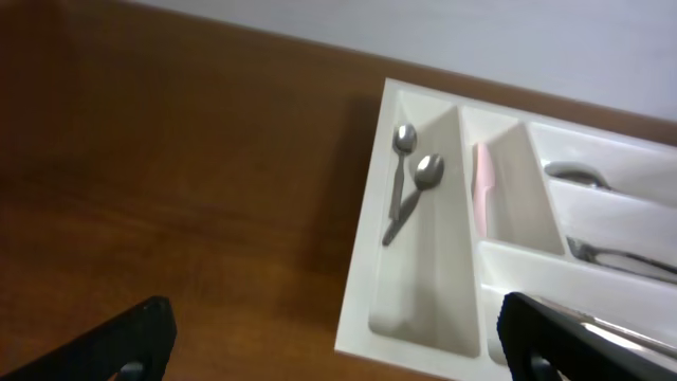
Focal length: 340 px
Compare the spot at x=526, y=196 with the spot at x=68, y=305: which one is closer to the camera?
The spot at x=68, y=305.
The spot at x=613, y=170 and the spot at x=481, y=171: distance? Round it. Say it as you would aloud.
Eighteen centimetres.
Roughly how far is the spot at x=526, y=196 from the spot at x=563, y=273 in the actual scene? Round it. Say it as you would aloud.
Ten centimetres.
